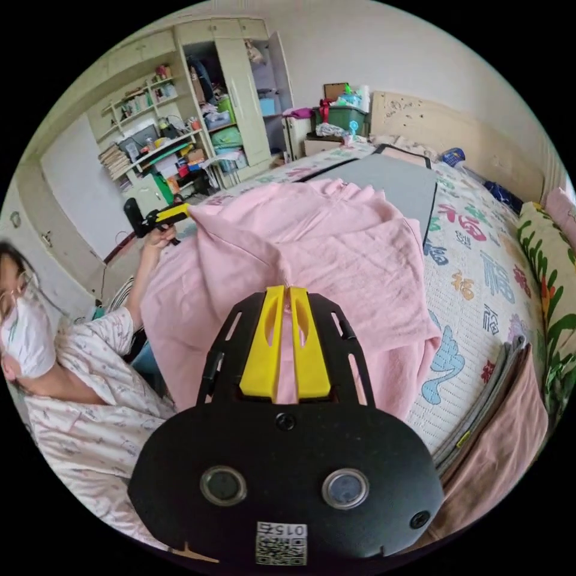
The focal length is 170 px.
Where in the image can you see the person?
(78, 384)

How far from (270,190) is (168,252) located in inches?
16.28

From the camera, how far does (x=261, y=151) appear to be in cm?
230.6

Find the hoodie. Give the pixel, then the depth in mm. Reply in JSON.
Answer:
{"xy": [336, 252], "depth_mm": 356}

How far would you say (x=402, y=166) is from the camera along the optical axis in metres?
0.789

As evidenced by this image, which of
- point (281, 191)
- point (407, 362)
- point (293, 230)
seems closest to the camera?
point (407, 362)

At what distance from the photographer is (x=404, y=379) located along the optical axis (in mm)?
202

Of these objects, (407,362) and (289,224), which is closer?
(407,362)

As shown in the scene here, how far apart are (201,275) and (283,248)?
0.635 ft

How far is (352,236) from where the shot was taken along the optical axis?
0.376m

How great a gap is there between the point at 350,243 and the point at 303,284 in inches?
6.11

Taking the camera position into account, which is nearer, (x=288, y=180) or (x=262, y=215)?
(x=262, y=215)

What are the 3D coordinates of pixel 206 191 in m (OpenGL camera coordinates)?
(-1.252, 1.553, -2.139)

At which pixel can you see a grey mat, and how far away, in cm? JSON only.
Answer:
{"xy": [396, 183], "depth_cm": 60.8}

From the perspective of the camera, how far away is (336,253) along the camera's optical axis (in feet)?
1.163

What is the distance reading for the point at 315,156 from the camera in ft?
3.407

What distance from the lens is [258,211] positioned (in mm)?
487

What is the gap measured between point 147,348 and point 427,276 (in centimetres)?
106.7

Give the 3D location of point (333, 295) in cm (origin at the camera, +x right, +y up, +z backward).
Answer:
(7.8, -0.3, -29.4)

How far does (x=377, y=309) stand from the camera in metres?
0.266
